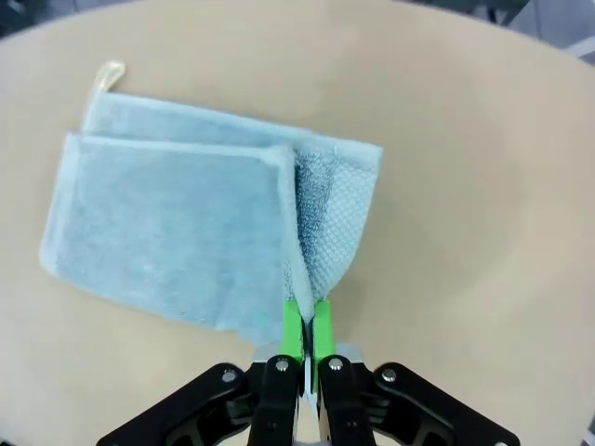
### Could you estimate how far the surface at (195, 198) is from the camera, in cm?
Approximately 27.0 centimetres

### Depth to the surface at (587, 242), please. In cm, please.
Approximately 27.9 centimetres

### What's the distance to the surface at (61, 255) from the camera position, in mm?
Approximately 279 millimetres

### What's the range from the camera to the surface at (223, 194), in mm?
Approximately 269 millimetres

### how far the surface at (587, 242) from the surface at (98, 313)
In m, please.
Approximately 0.529 metres

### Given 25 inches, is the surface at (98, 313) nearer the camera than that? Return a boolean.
True

